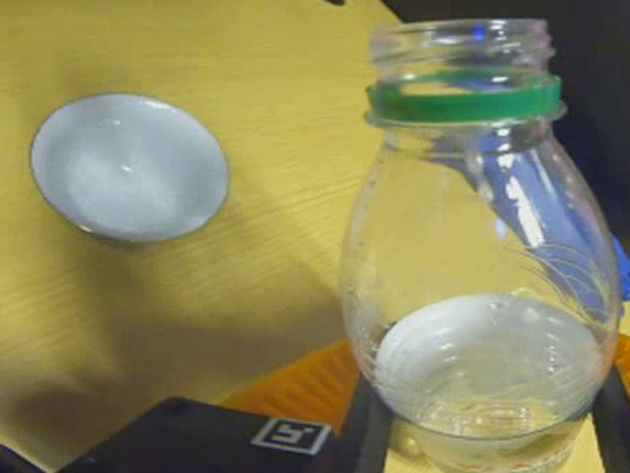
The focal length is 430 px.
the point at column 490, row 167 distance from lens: 7.4 centimetres.
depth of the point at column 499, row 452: 9.5 centimetres.
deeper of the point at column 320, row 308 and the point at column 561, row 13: The point at column 561, row 13.
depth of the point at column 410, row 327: 8.9 centimetres.
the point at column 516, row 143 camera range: 7.2 centimetres.
